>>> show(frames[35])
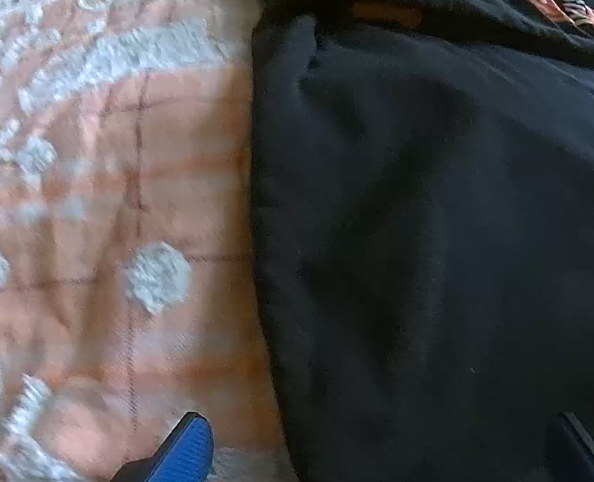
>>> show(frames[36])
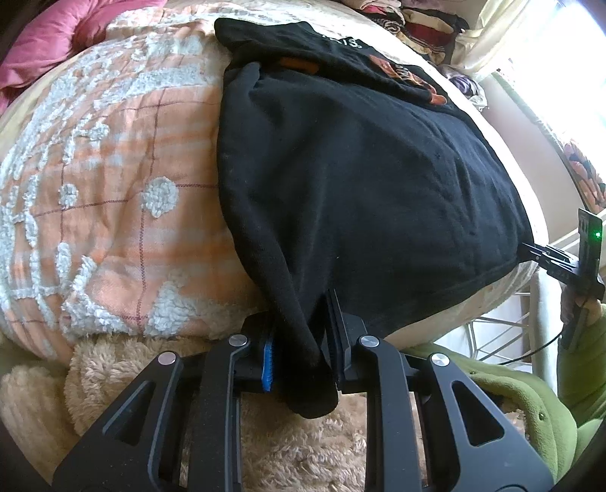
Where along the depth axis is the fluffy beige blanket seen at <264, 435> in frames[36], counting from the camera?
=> Roughly 0.074 m.
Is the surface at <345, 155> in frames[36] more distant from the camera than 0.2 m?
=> no
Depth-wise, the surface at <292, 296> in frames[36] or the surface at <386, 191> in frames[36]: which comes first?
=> the surface at <292, 296> in frames[36]
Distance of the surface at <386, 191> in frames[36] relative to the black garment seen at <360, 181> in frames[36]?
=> Straight line: 0.021 m.
